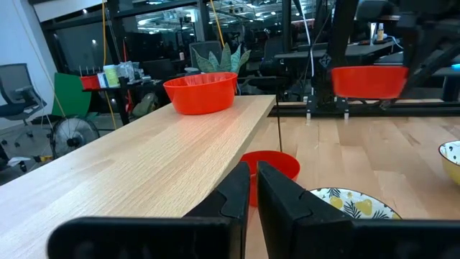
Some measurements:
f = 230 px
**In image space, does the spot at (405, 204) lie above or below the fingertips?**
Below.

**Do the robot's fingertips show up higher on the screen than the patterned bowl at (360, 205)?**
Yes.

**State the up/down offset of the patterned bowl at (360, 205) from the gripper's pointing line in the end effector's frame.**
5.1 inches down.

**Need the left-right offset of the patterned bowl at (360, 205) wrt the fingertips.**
5.9 inches to the right.

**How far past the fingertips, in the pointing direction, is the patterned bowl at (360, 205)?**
5.6 inches.

